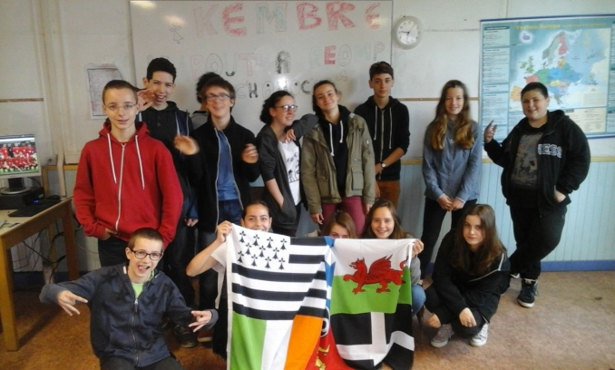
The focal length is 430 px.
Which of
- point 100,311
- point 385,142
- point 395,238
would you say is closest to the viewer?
point 100,311

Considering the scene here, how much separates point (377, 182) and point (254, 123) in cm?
105

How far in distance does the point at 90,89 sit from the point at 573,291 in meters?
3.99

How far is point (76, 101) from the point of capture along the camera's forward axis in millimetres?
3205

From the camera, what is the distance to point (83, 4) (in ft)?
10.1

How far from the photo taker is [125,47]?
3139mm

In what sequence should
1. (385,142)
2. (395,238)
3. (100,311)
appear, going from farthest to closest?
(385,142)
(395,238)
(100,311)

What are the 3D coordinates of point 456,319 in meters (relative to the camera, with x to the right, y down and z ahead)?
(0.86, 0.78, 2.46)

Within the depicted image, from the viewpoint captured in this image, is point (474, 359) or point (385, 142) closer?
point (474, 359)

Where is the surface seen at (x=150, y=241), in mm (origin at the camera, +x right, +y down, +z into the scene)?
(-695, 250, 1884)

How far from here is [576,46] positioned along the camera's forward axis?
3369mm

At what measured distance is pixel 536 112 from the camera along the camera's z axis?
2.86m

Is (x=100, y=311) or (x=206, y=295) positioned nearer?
(x=100, y=311)

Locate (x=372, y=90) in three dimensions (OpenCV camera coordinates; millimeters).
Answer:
(504, -737, 3318)

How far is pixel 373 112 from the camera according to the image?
3.03m

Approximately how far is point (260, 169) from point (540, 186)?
74.3 inches

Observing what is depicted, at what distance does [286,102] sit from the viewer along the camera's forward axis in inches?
101

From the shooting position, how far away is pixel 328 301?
2.14 metres

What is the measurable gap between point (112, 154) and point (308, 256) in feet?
3.71

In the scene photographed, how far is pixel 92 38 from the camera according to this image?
3123 mm

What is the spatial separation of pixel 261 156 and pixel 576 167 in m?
2.07

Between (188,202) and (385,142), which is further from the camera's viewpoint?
(385,142)

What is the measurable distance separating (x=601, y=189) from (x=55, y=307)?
435 cm
